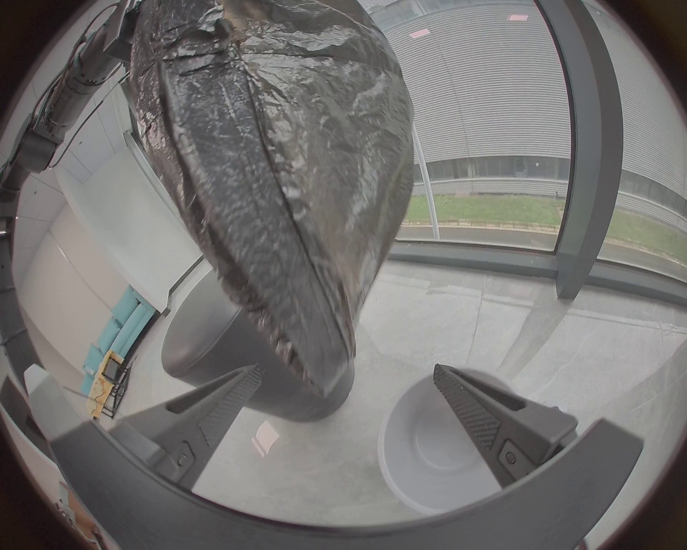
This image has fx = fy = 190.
depth to point (470, 299): 550 millimeters
depth of point (437, 346): 500 millimeters
distant one of point (442, 340), point (402, 288): point (402, 288)
point (202, 286) depth estimate: 360 millimeters
viewer distance to point (383, 440): 217 millimeters
lens-to-point (474, 293) distance: 554 millimeters
Distance (point (383, 440), point (402, 288)): 563 millimeters
